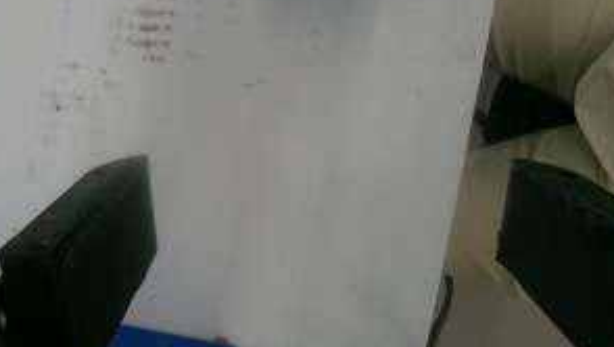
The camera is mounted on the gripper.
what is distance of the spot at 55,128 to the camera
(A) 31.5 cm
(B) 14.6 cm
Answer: (A)
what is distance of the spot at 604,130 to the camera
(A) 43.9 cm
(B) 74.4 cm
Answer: (A)
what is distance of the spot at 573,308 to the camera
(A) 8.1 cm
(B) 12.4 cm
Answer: (A)
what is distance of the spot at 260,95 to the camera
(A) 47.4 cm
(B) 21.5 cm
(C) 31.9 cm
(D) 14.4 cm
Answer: (C)
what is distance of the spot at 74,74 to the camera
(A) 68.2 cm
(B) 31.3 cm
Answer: (B)
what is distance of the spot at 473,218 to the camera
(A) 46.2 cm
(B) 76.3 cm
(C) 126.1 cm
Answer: (A)
